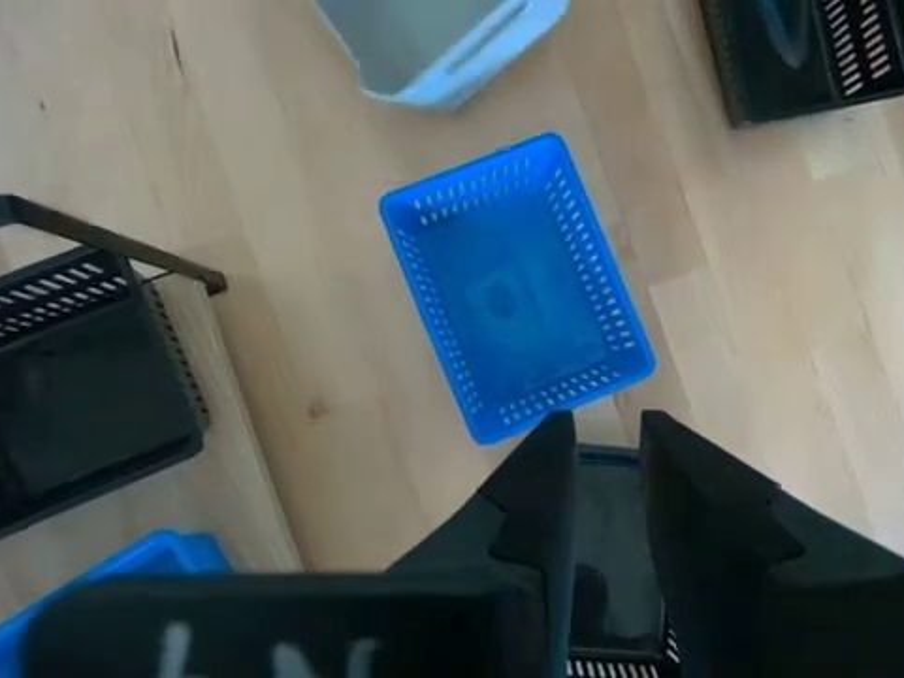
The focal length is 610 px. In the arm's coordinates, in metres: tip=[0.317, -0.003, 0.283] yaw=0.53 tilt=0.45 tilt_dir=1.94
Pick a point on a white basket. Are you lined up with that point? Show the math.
White basket: pixel (413, 36)
Spot straight below the gripper: (522, 405)
Offset right in the image ≈ -0.075 m
Offset up in the image ≈ 0.241 m
Image right, in the arm's axes = (cos(yaw), sin(yaw)) = (cos(0.53), sin(0.53)) = (0.863, 0.506)
Image up, in the arm's axes = (-sin(yaw), cos(yaw)) = (-0.506, 0.863)
Move = offset right × image right + offset up × image up = -0.075 × (0.863, 0.506) + 0.241 × (-0.506, 0.863) = (-0.187, 0.170) m
New position = tip + move = (0.317, -0.003) + (-0.187, 0.170) = (0.130, 0.167) m
Length of the move = √((-0.187)² + 0.170²) = 0.253 m
Lined up (within 0.02 m)? 0.253 ≥ 0.02, so no
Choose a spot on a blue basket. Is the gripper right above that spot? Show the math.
Blue basket: pixel (496, 234)
Spot straight below the gripper: (522, 405)
Offset right in the image ≈ -0.018 m
Offset up in the image ≈ 0.111 m
Image right, in the arm's axes = (cos(yaw), sin(yaw)) = (cos(0.53), sin(0.53)) = (0.863, 0.506)
Image up, in the arm's axes = (-sin(yaw), cos(yaw)) = (-0.506, 0.863)
Move = offset right × image right + offset up × image up = -0.018 × (0.863, 0.506) + 0.111 × (-0.506, 0.863) = (-0.072, 0.087) m
New position = tip + move = (0.317, -0.003) + (-0.072, 0.087) = (0.245, 0.084) m
Length of the move = √((-0.072)² + 0.087²) = 0.113 m
Lined up (within 0.02 m)? 0.113 ≥ 0.02, so no
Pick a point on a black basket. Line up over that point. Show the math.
Black basket: pixel (807, 53)
Spot straight below the gripper: (522, 405)
Offset right in the image ≈ 0.204 m
Offset up in the image ≈ 0.253 m
Image right, in the arm's axes = (cos(yaw), sin(yaw)) = (cos(0.53), sin(0.53)) = (0.863, 0.506)
Image up, in the arm's axes = (-sin(yaw), cos(yaw)) = (-0.506, 0.863)
Move = offset right × image right + offset up × image up = 0.204 × (0.863, 0.506) + 0.253 × (-0.506, 0.863) = (0.048, 0.322) m
New position = tip + move = (0.317, -0.003) + (0.048, 0.322) = (0.365, 0.319) m
Length of the move = √(0.048² + 0.322²) = 0.326 m
Lined up before moving (within 0.02 m)? 0.326 ≥ 0.02, so no
